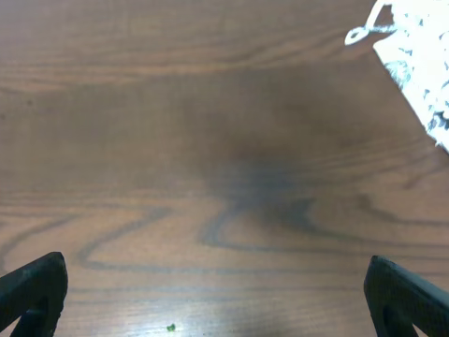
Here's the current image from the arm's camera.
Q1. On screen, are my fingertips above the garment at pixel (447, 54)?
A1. No.

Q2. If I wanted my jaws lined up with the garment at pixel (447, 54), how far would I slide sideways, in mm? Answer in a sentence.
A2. The lateral move that lines the hand up with the garment at pixel (447, 54) is 268 millimeters right.

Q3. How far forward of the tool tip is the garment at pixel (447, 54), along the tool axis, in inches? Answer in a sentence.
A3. Moving straight along its axis, the tool tip reaches the level of the garment at pixel (447, 54) after 11.9 inches.

